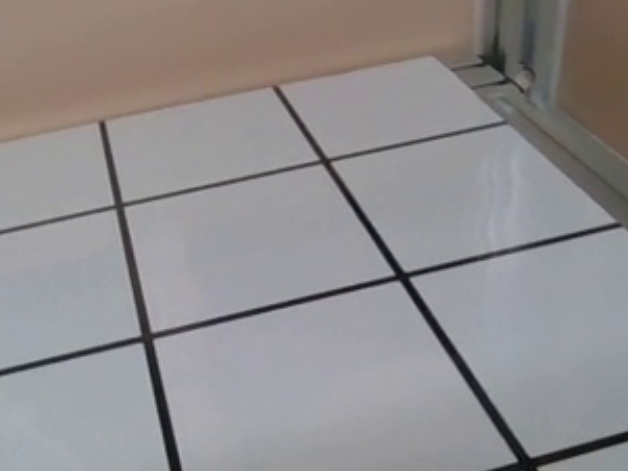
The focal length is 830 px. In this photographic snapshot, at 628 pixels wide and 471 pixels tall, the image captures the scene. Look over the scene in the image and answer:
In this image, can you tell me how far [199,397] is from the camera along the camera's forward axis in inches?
10.78

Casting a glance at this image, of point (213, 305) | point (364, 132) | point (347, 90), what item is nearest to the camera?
point (213, 305)

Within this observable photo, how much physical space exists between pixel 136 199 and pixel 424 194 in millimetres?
133

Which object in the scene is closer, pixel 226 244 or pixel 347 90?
pixel 226 244

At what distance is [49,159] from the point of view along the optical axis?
427 millimetres

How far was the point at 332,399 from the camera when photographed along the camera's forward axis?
26.9cm

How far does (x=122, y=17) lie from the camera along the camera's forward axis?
1.537ft

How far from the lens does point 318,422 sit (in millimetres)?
260

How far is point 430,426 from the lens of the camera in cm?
25.7

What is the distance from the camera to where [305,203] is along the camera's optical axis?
374 mm

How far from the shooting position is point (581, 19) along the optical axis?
1.599 ft

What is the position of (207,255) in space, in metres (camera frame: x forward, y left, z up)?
(0.344, 0.045, -0.009)

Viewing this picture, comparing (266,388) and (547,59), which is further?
(547,59)

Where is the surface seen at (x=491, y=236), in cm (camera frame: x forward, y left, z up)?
(34.2, -7.2, -0.1)

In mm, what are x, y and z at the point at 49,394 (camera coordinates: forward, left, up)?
(279, 92, -56)

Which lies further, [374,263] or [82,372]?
[374,263]

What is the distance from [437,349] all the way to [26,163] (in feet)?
0.82

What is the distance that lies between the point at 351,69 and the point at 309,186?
0.16 metres

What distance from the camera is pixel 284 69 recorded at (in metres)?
0.51

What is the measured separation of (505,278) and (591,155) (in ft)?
0.46

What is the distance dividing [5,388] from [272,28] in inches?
11.38

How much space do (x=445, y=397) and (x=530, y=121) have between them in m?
0.21

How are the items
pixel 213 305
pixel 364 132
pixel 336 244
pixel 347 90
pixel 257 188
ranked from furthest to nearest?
pixel 347 90 → pixel 364 132 → pixel 257 188 → pixel 336 244 → pixel 213 305
